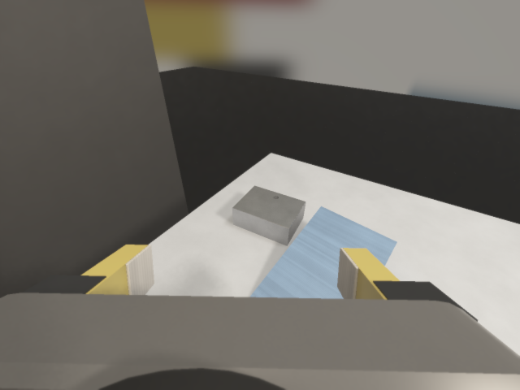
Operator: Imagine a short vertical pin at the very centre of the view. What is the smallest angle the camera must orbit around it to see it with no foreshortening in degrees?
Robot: 36
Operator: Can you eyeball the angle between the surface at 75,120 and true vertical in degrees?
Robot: 0
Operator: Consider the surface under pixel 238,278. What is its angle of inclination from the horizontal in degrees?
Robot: 0
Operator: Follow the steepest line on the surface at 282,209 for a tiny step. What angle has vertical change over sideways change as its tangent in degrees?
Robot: 0
